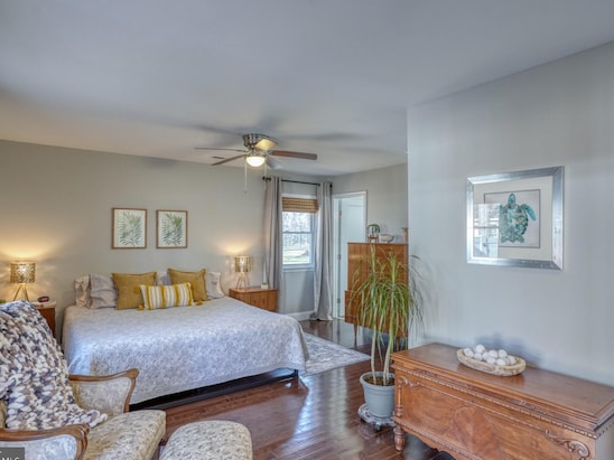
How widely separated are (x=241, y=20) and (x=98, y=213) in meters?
3.80

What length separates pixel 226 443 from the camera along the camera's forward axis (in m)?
1.80

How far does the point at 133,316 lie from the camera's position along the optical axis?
3.91 m

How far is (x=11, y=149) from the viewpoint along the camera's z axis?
4.24 meters

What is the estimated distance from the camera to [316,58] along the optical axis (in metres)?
2.25

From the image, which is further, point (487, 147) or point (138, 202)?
point (138, 202)

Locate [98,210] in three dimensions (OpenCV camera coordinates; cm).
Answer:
(-266, -24, 474)

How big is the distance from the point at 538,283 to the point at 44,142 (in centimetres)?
509

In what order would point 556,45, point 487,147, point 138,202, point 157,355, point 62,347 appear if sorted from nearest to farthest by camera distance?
point 556,45 < point 487,147 < point 157,355 < point 62,347 < point 138,202

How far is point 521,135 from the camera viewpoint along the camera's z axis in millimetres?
2414

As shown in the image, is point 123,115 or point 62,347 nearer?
point 123,115

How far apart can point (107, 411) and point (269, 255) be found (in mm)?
3909

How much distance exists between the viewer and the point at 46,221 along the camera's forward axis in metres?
4.43

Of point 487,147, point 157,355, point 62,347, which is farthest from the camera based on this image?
point 62,347

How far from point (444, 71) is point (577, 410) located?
2017 mm

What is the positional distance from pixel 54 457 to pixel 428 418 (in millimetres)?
2001

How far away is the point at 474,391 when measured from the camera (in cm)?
209

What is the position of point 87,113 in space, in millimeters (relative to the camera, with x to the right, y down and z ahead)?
(-1902, -1011, 3244)

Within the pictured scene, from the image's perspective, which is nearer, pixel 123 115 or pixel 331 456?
pixel 331 456

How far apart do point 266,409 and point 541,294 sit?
89.9 inches

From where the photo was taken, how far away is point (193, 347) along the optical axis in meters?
3.27

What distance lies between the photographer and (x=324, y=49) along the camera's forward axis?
2.15m

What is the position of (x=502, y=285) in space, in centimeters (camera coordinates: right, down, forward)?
(130, 37, 248)
